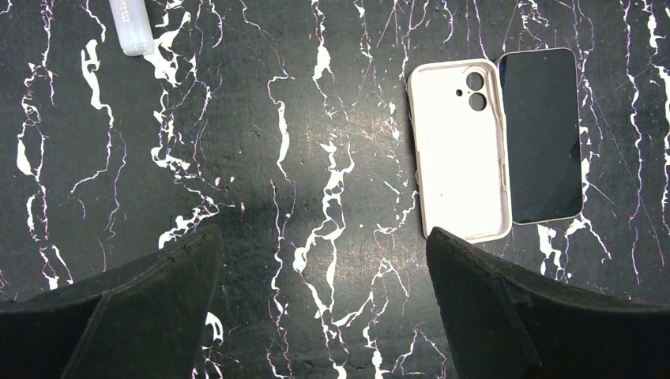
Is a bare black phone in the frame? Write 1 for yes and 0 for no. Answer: 1
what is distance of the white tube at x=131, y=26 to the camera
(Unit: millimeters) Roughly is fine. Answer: Estimated at 249 millimetres.
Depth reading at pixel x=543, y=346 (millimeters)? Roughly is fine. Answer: 69 millimetres.
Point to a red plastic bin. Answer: There isn't a red plastic bin in this view.
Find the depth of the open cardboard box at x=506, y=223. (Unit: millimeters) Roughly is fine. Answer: I can't tell, because I don't see any open cardboard box.
